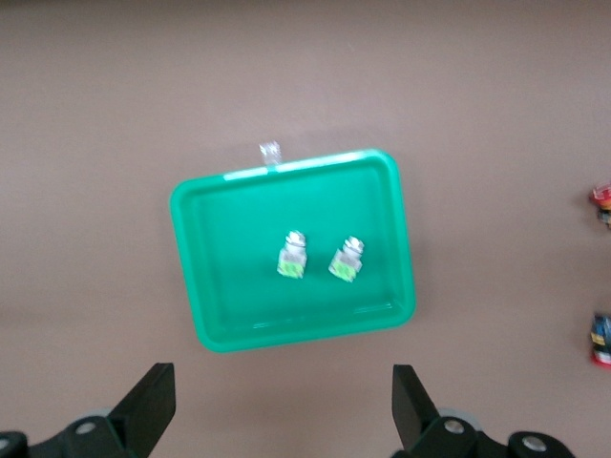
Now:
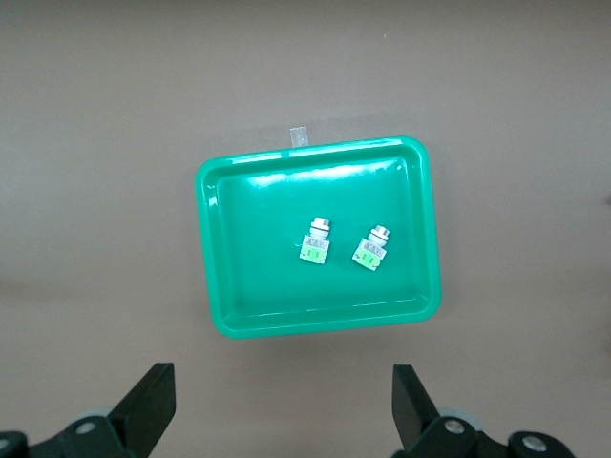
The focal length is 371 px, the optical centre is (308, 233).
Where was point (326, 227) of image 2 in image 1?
[302, 243]
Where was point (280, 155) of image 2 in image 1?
[252, 173]
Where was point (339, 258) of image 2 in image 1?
[316, 269]
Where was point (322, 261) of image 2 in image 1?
[299, 276]
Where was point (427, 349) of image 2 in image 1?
[405, 351]
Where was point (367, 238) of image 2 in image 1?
[341, 249]
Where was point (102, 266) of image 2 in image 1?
[86, 289]
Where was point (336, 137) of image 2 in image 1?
[307, 152]
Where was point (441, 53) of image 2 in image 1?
[408, 62]
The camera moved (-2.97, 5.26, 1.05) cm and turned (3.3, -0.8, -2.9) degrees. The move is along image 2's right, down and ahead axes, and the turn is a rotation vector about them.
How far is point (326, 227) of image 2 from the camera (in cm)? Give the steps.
Same point in image 1: (302, 243)
Lens distortion: small
With the camera's turn undone = (302, 243) rotated by (-3.3, 0.8, 2.9) degrees = (306, 264)
Shift in y = 264 - 227 = 37 px
Pixels from centre = 264 - 233 = 31 px
Depth = (focal length * move down - pixels from centre * move ahead) / shift = (371 * 5.26 - 31 * 1.05) / 37 = (1951.46 - 32.55) / 37 = 1918.91 / 37 = 51.9 cm
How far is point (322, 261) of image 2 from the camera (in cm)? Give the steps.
Same point in image 1: (299, 276)
Lens distortion: small
With the camera's turn undone = (299, 276) rotated by (-3.3, 0.8, 2.9) degrees = (301, 297)
Shift in y = 297 - 261 = 36 px
Pixels from centre = 297 - 233 = 64 px
Depth = (focal length * move down - pixels from centre * move ahead) / shift = (371 * 5.26 - 64 * 1.05) / 36 = (1951.46 - 67.2) / 36 = 1884.26 / 36 = 52.3 cm
